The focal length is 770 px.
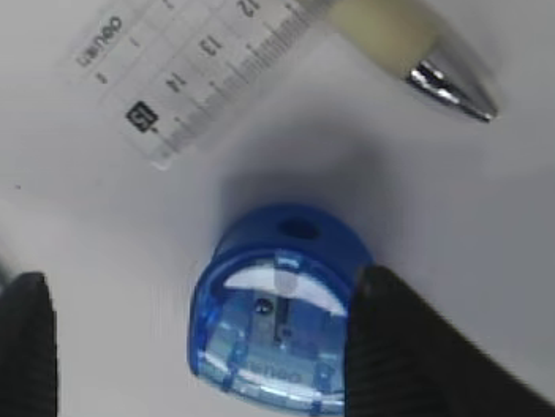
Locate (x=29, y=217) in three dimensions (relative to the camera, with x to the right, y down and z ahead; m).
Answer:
(-0.057, 0.002, 0.175)

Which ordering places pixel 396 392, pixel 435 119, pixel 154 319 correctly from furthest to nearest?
pixel 154 319 → pixel 435 119 → pixel 396 392

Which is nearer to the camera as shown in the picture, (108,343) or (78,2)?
(78,2)

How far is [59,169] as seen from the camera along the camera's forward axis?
0.548 feet

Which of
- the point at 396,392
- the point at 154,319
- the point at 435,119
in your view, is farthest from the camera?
the point at 154,319

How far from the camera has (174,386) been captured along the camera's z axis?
0.189 meters

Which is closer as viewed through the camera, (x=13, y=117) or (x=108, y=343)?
(x=13, y=117)

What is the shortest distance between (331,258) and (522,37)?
0.051 m

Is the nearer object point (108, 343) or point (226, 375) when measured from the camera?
point (226, 375)

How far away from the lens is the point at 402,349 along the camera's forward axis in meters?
0.096

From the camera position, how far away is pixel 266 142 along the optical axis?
15.4cm

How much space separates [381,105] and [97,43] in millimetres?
54

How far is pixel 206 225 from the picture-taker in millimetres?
166

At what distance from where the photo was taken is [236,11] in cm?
13.2

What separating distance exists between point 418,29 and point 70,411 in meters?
0.132

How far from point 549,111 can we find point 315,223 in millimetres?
46

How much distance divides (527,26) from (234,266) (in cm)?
6.7

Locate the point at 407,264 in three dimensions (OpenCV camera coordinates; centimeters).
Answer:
(2.6, 1.1, 16.0)

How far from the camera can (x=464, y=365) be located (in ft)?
0.304

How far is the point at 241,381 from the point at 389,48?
0.074 meters

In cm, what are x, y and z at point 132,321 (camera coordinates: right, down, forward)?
(-3.4, 2.6, 18.2)

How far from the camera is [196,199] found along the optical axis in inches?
6.43

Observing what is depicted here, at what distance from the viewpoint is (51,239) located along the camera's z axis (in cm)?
17.6
